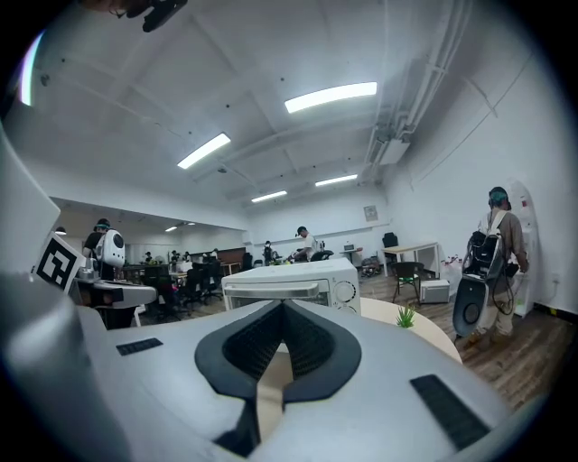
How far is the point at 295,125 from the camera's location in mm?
2331

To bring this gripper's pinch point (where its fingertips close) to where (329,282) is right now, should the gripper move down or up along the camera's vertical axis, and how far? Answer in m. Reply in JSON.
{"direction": "down", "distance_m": 0.070}

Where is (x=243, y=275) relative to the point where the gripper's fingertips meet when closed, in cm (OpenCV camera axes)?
(-13.4, 8.9, 32.7)

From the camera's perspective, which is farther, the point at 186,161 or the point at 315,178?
the point at 315,178

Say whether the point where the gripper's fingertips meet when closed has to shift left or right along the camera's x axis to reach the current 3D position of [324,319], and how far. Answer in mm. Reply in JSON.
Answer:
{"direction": "right", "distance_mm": 30}

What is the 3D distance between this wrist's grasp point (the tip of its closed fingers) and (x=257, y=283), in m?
0.30

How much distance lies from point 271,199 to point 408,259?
497.7 cm

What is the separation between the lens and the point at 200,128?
2.02 meters

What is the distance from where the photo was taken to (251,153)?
113.34 inches

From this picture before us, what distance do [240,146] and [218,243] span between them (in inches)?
144.48

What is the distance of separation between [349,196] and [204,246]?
18.819 ft

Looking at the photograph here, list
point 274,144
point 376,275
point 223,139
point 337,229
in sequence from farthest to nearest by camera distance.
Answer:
1. point 337,229
2. point 376,275
3. point 274,144
4. point 223,139

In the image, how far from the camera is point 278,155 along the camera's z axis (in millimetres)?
3208

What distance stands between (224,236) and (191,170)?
2.78 m

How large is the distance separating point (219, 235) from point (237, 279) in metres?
5.30

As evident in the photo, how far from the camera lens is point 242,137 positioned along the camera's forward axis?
2492mm

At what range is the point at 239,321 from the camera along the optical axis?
0.07 m

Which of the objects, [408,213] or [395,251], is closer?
[395,251]

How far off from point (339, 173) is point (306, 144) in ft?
4.91

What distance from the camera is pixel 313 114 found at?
81.18 inches

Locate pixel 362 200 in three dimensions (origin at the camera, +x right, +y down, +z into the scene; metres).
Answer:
(2.726, -1.143, 4.451)

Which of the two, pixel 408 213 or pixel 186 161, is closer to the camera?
pixel 186 161

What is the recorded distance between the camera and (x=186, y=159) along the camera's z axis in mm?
1936

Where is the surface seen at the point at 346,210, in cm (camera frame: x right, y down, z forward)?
(214.7, -78.8, 461.6)

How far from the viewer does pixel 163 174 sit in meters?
2.63

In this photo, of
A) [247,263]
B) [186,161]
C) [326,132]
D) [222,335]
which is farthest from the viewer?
[247,263]

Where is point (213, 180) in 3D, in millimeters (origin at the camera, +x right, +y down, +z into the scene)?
(-2184, -1600, 3726)
